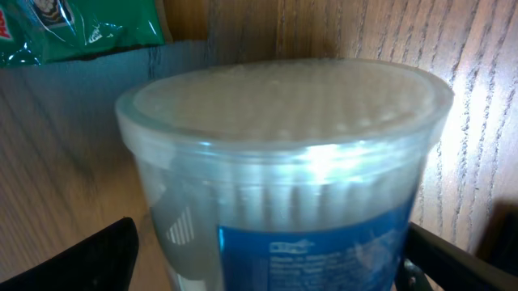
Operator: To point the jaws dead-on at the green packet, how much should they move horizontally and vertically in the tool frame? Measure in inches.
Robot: 2.9 inches left, 2.7 inches up
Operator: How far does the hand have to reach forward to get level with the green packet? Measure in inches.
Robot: around 1.2 inches
